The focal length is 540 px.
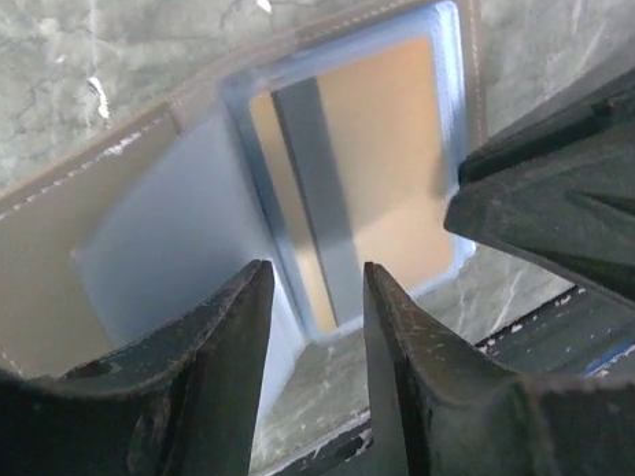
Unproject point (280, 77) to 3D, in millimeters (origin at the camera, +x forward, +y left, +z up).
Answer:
(148, 10, 45)

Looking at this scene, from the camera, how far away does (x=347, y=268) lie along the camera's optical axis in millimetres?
182

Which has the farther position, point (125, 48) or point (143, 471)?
point (125, 48)

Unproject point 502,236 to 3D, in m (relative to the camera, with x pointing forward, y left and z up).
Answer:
(0.155, -0.054, 0.000)

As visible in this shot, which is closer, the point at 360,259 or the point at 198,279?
the point at 198,279

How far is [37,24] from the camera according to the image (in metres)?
0.122

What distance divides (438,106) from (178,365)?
12.2cm

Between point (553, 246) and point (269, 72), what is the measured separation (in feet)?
0.309

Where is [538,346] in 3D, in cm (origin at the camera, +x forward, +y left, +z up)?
(25.6, -10.6, -5.2)

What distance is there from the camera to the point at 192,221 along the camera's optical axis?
138 mm

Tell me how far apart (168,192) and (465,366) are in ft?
0.284

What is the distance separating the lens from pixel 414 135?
169 mm

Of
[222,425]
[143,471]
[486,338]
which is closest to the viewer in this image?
[143,471]

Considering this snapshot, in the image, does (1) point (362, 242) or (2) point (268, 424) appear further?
(2) point (268, 424)

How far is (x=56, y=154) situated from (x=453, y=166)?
0.121 m

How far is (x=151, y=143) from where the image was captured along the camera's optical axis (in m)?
0.144

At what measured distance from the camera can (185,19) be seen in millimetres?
133

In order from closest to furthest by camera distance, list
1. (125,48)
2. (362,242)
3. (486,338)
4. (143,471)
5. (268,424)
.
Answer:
(143,471)
(125,48)
(362,242)
(268,424)
(486,338)

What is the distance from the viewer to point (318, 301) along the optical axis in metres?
0.186

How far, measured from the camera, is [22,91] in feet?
0.417

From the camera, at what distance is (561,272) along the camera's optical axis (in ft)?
0.498

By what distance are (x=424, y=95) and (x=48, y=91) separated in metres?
0.105
